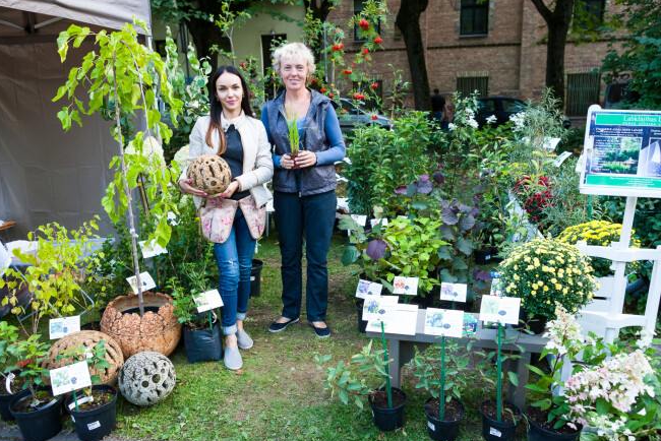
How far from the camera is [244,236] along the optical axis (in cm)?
293

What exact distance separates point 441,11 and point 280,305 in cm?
1695

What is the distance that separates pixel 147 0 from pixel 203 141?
4.52 feet

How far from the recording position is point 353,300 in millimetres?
3853

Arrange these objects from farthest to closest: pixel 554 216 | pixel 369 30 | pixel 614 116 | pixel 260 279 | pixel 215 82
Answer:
1. pixel 369 30
2. pixel 260 279
3. pixel 554 216
4. pixel 215 82
5. pixel 614 116

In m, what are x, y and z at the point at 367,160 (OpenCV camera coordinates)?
(0.36, -0.58, 4.70)

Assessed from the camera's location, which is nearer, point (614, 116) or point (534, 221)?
point (614, 116)

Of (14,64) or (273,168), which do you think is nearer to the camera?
(273,168)

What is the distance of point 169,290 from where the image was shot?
3.39 meters

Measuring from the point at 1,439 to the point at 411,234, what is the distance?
2508 mm

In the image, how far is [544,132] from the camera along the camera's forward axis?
482 centimetres

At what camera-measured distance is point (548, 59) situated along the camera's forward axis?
36.7ft

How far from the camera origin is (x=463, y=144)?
185 inches

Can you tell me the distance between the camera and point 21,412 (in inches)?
91.6

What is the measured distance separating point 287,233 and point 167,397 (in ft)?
3.81

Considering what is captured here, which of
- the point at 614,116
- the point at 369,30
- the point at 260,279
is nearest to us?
the point at 614,116

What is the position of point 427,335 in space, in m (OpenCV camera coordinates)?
(0.48, 0.57, 2.42)

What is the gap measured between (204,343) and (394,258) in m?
1.30

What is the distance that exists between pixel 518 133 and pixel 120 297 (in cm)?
428

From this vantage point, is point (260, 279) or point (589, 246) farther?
point (260, 279)

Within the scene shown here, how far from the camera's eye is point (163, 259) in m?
3.42

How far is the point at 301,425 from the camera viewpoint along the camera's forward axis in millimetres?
2439

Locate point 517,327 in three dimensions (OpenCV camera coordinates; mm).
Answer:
(951, 547, 2487)
